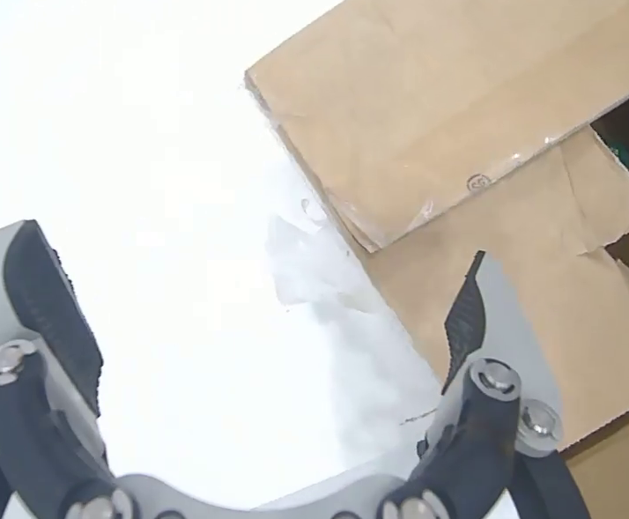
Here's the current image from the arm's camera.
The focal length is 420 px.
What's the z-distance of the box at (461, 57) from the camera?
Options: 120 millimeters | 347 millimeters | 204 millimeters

204 millimeters

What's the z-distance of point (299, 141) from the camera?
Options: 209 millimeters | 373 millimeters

209 millimeters

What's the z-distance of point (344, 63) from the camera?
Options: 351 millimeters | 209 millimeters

209 millimeters

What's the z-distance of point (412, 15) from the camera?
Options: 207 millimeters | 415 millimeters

207 millimeters

